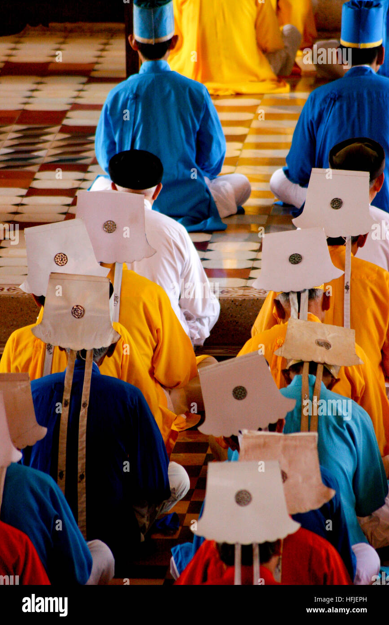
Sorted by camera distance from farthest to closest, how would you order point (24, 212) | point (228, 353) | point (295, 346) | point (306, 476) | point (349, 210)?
1. point (24, 212)
2. point (228, 353)
3. point (349, 210)
4. point (295, 346)
5. point (306, 476)

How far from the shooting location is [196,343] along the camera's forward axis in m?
4.71

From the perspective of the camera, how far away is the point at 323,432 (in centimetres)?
267

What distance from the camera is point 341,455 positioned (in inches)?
105

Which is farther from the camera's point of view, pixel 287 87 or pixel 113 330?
pixel 287 87

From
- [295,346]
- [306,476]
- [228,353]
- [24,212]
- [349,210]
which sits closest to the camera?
[306,476]

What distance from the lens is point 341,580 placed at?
226 cm

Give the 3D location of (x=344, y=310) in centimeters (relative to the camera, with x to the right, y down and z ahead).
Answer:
(55, -1, 347)

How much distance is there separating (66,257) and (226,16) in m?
5.63

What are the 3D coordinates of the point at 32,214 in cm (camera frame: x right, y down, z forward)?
(-104, -63, 606)

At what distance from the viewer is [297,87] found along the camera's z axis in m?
8.50

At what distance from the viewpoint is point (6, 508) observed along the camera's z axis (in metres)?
2.33

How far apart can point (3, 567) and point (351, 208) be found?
1.84 metres

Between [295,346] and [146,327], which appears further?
[146,327]

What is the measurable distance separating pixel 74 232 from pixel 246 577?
56.2 inches

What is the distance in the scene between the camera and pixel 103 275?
3127 millimetres

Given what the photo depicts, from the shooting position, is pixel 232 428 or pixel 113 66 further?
pixel 113 66

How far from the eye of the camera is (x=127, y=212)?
3398 millimetres

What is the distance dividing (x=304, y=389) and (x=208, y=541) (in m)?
0.61

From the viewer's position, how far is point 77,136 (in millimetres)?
7480

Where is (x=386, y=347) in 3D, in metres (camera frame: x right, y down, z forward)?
(0.72, 0.13, 3.54)

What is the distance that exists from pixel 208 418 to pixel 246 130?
17.6ft
